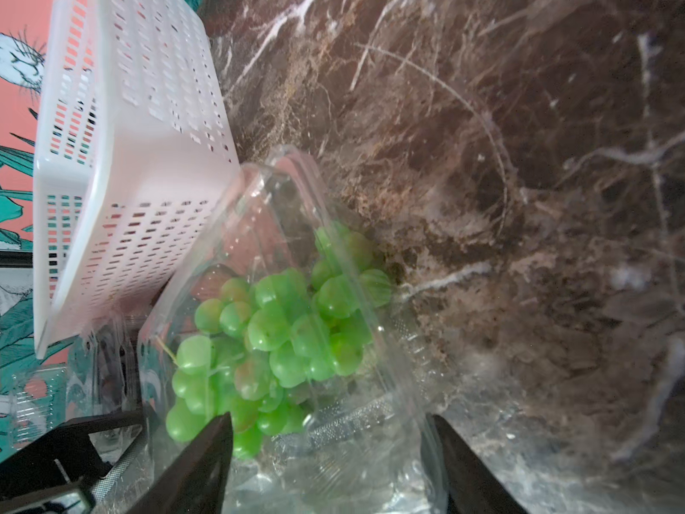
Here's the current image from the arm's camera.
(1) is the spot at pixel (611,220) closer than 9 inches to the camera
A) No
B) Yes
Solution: B
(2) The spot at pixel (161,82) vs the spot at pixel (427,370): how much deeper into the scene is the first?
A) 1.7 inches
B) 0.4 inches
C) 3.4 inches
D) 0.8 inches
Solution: A
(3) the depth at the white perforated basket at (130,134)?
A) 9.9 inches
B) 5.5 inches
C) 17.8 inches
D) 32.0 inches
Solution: B
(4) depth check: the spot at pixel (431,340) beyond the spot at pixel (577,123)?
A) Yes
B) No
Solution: A
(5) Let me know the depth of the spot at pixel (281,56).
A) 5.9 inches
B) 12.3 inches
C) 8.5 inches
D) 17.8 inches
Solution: C
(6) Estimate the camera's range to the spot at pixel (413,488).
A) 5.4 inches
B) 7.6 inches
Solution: A
